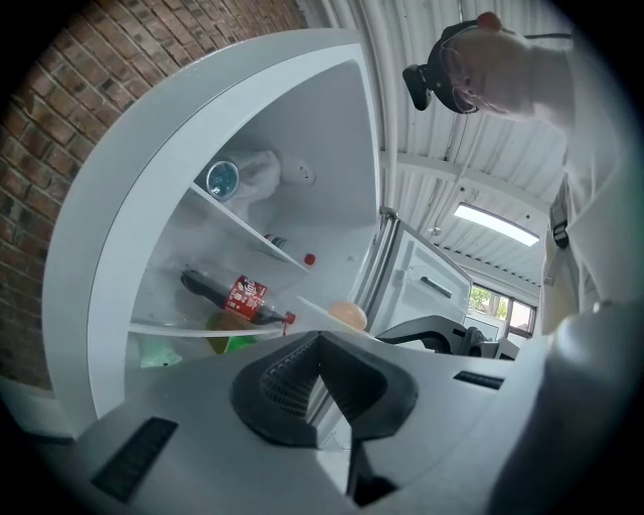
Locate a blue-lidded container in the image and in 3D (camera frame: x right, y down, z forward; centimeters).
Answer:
(224,179), at (-14.7, -12.1, 19.7)

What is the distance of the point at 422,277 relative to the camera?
0.38 m

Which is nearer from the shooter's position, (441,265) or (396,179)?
(441,265)

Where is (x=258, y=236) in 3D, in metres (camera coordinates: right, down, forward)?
(-0.114, -0.038, 0.265)

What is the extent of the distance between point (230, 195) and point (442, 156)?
81.18 inches

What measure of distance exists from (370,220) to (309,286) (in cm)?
28.1

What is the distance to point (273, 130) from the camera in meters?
0.26

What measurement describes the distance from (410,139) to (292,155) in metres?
1.73

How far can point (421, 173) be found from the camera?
1.43m

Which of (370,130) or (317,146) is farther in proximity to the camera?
(317,146)

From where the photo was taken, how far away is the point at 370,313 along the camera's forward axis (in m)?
0.38

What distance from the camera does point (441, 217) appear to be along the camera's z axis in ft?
6.61

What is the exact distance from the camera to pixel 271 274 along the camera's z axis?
51.2 cm

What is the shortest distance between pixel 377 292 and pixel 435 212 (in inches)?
95.55

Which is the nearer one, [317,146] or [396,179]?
[317,146]

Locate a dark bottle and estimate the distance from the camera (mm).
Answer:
(233, 300), 323 mm

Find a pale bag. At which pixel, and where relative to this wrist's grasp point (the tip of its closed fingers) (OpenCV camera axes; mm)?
(263, 172), offset (-138, -247, 196)

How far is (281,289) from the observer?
48.3 cm

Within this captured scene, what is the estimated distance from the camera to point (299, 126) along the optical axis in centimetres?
23.7

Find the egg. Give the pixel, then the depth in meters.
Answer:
[346, 316], 0.188 meters

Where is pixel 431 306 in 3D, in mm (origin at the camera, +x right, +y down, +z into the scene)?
(359, 159, 416)
